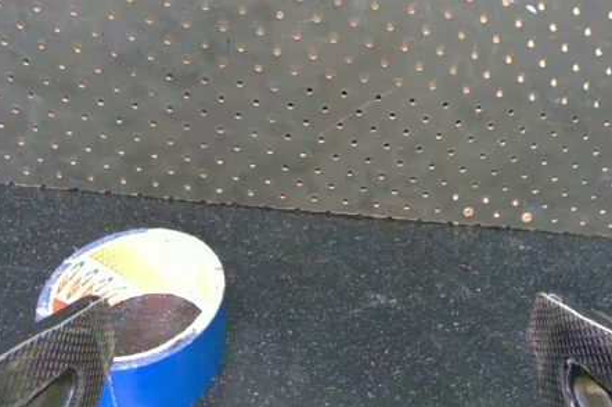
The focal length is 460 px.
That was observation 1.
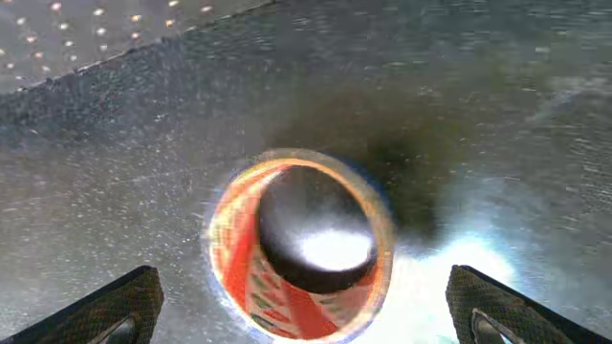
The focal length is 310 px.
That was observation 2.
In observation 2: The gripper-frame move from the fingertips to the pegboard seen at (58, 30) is 15.1 centimeters left, 6.2 centimeters up and 13.0 centimeters forward.
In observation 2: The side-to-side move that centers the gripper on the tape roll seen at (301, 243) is 0.3 centimeters left.
